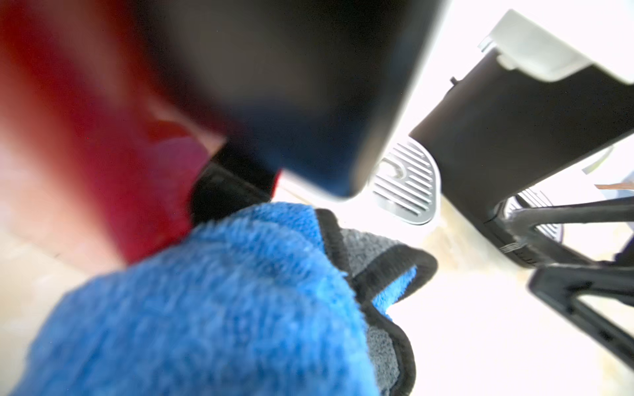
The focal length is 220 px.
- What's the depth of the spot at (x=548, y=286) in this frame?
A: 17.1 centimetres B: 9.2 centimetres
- B
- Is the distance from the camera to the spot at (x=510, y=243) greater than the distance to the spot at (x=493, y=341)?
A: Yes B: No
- A
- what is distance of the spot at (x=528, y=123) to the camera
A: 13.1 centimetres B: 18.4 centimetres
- B
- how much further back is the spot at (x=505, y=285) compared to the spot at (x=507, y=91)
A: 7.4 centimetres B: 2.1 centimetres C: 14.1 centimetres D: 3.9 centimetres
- D
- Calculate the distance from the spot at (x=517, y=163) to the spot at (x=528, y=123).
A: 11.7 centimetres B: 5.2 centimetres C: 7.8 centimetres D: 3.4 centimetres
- D
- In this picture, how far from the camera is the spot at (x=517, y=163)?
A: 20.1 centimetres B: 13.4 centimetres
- A
